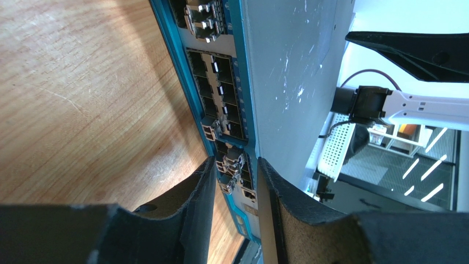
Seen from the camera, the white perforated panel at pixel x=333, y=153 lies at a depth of 92 cm.
